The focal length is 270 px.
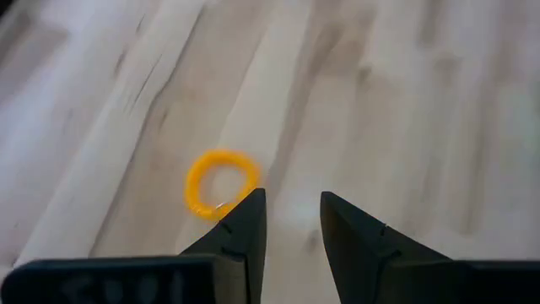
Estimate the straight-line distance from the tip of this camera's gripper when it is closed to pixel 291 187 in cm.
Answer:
10.0

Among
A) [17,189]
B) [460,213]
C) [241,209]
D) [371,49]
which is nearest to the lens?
[241,209]

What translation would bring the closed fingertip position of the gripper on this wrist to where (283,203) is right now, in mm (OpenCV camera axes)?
(-2, 18, 95)

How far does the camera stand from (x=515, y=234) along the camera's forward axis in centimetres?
22.8

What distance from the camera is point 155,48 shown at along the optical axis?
21.9 centimetres

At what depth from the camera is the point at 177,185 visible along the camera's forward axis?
197 millimetres

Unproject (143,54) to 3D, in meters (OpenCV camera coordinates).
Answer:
(-0.103, -0.080, 0.217)

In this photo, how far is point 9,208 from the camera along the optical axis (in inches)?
6.99

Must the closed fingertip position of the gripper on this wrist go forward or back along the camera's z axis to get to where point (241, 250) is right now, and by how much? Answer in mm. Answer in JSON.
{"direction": "back", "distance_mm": 48}

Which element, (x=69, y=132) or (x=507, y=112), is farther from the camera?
(x=507, y=112)

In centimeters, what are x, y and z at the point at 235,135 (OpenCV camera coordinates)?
(-2.8, -1.5, 21.2)

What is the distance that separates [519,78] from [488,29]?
5.9 cm

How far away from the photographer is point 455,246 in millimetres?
217

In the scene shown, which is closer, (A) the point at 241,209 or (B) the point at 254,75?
(A) the point at 241,209

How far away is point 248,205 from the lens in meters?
0.089

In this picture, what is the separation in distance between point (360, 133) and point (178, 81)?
0.154 metres

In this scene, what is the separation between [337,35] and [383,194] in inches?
5.81

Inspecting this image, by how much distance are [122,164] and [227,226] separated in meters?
0.155

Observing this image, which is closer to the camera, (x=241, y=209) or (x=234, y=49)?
(x=241, y=209)

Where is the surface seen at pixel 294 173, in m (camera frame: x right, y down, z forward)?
(0.017, 0.015, 0.212)

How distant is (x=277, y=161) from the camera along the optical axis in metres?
0.212

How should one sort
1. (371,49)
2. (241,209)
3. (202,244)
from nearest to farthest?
(202,244)
(241,209)
(371,49)

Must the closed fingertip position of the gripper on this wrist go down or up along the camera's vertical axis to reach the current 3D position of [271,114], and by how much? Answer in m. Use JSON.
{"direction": "up", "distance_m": 0.051}

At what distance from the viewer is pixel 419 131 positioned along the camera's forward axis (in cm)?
23.7

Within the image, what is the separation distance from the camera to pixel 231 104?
0.218 meters

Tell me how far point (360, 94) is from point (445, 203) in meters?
0.115
